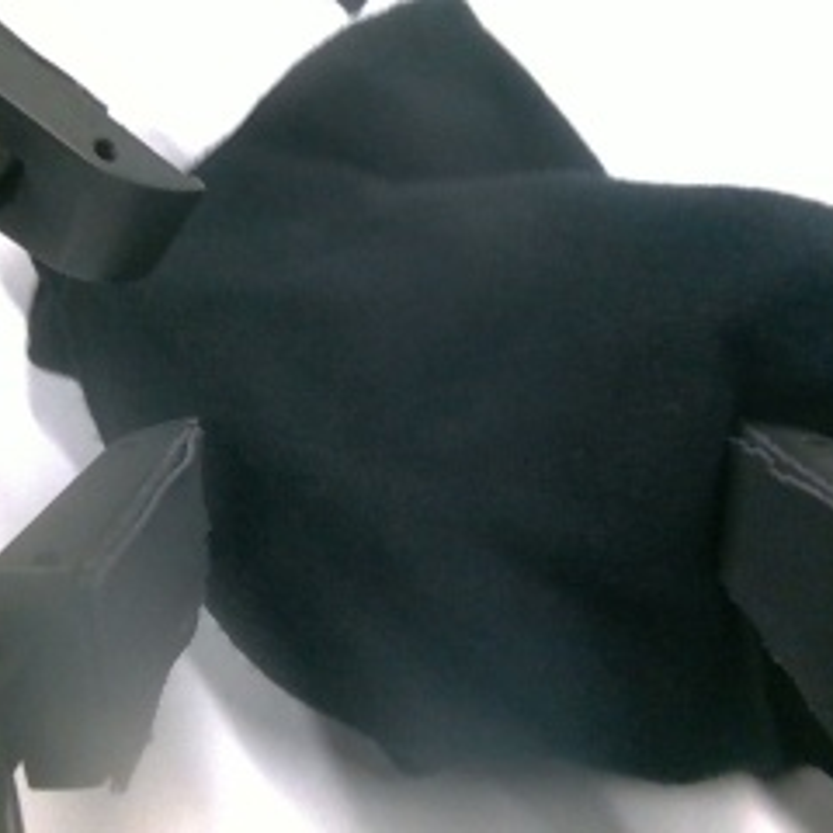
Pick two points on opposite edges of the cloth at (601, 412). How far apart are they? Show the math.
Physical size ≈ 7.7 cm
Edges: (433, 765), (709, 189)
Apparent size = √((709 − 433)² + (765 − 189)²) = 639 px
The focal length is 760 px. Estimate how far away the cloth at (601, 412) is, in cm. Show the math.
Distance = focal length × physical size / apparent size = 760 × 7.7 / 639 = 9.2 cm
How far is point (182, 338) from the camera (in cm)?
11.9
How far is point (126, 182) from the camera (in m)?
0.100
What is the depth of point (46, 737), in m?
0.068
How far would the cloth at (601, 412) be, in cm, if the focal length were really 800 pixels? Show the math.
Distance = focal length × physical size / apparent size = 800 × 7.7 / 639 = 9.6 cm
